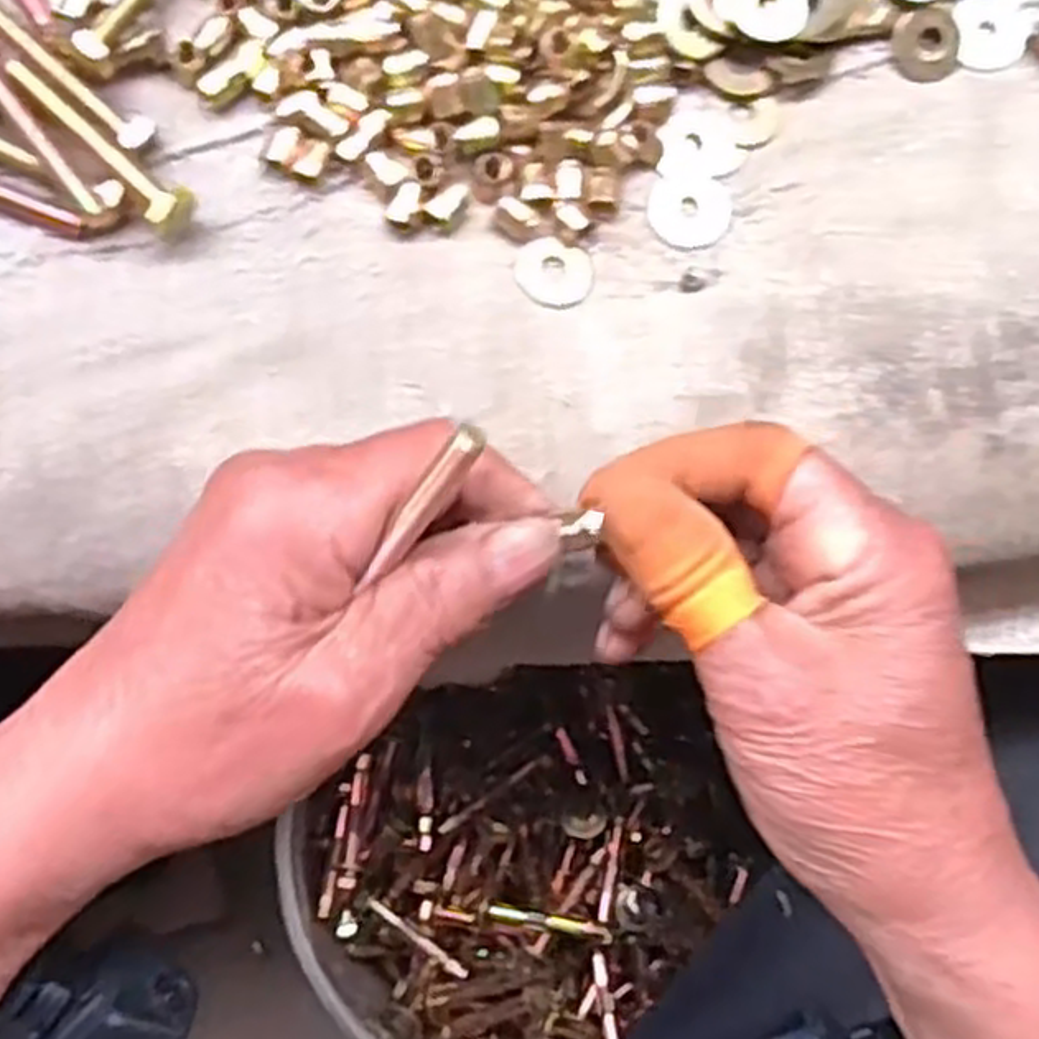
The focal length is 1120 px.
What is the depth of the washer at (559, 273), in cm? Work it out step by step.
Opposite edges: (514, 273), (594, 273)
Physical span ≈ 2.3 cm
Span in the image = 594 - 514 = 80 px
Distance from the camera = focal length · physical span / span in the image = 1120 · 2.3 / 80 = 32.2 cm
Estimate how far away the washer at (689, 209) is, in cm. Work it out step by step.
Opposite edges: (645, 213), (733, 213)
Physical span ≈ 2.5 cm
Span in the image = 733 - 645 = 88 px
Distance from the camera = focal length · physical span / span in the image = 1120 · 2.5 / 88 = 31.8 cm
